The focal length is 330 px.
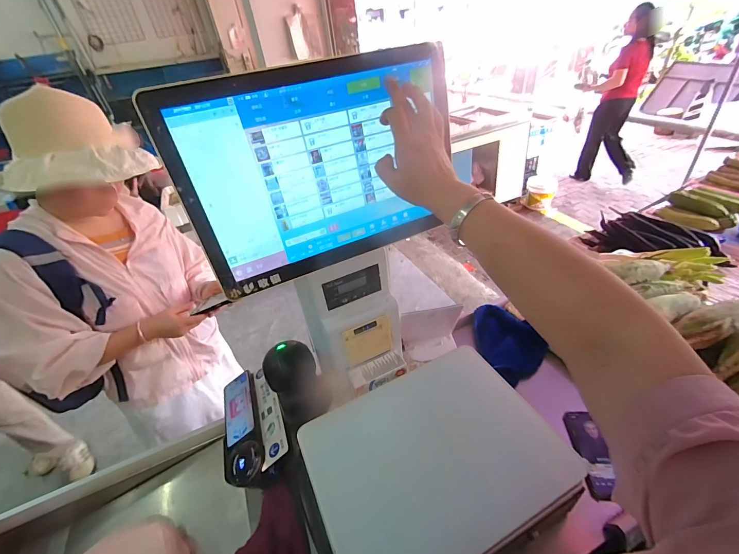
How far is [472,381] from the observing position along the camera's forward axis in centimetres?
57.0

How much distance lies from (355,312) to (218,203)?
28.4 centimetres

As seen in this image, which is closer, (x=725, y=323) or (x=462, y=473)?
(x=462, y=473)

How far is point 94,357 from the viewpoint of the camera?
0.76m

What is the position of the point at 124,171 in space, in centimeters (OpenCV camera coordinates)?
(-49.9, -21.5, 68.7)

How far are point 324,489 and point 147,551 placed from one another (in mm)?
348

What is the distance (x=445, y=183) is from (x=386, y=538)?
0.45m

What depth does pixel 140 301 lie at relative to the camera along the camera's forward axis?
2.778ft

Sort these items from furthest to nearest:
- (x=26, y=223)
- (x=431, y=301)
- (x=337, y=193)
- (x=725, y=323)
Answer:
1. (x=431, y=301)
2. (x=26, y=223)
3. (x=725, y=323)
4. (x=337, y=193)

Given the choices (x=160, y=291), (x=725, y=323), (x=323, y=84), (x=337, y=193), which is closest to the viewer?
(x=323, y=84)

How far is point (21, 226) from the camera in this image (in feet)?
2.39

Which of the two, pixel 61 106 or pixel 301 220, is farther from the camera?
pixel 61 106

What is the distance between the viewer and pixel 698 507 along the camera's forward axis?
0.569 feet

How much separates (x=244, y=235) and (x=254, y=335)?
1967 millimetres

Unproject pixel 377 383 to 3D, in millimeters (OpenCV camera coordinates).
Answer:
(16, 199, 617)

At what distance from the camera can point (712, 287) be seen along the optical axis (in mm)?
1068

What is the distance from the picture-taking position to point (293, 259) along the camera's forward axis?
1.518 feet

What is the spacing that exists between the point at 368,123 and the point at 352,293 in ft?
0.90

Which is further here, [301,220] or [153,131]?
[301,220]

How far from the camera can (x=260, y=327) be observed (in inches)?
94.62

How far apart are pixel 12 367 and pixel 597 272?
109.1cm

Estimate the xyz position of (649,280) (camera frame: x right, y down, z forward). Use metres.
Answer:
(0.681, 0.008, 0.799)

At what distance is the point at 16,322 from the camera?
709 millimetres
